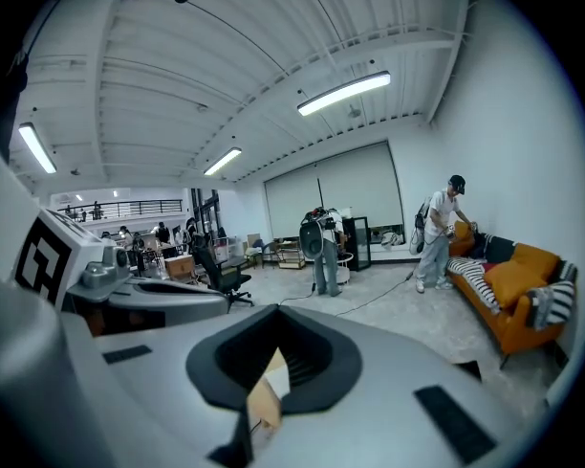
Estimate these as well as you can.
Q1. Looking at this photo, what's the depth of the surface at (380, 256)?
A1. 273.3 centimeters

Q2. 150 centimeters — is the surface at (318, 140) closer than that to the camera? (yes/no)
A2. no

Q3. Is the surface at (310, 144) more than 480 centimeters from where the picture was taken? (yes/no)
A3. no

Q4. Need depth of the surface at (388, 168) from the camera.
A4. 257.9 centimeters

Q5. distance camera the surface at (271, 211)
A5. 424.0 centimeters

